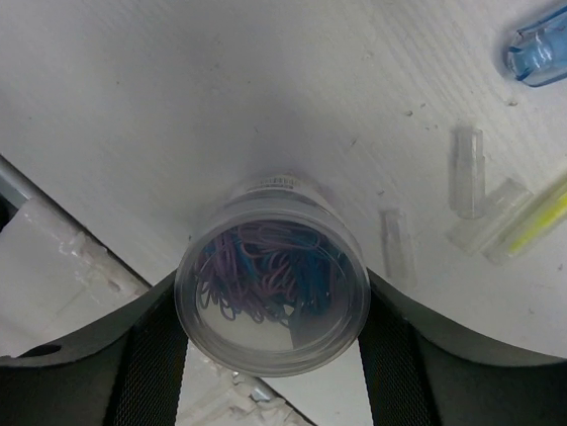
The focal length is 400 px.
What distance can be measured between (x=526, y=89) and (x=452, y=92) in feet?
0.08

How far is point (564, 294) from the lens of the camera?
0.17 metres

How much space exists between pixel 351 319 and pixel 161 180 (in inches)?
3.63

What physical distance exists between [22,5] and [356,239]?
15.0 cm

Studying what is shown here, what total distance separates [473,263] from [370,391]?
3.03 inches

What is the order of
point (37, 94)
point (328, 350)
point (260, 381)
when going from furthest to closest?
point (260, 381) > point (37, 94) > point (328, 350)

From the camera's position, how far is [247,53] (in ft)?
0.46

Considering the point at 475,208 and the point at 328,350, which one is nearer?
the point at 328,350

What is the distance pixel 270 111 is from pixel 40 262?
0.12 metres

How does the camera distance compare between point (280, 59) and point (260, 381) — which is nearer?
point (280, 59)

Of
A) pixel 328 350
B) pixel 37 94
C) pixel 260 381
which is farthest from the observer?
pixel 260 381

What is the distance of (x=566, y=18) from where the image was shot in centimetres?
12.2

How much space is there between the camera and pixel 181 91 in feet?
0.48

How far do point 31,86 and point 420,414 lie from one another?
0.17 m

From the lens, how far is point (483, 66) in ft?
0.45

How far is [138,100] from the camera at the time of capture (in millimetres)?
148

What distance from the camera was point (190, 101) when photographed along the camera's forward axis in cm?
14.7

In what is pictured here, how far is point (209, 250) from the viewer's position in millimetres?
121

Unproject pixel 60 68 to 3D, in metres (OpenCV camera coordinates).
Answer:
(-0.082, -0.053, 0.144)

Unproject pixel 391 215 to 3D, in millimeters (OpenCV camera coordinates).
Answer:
(44, 1, 161)

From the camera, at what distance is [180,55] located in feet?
0.46

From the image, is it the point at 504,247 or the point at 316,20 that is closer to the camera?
the point at 316,20

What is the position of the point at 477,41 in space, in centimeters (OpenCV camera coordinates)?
(6.5, -5.7, 13.3)
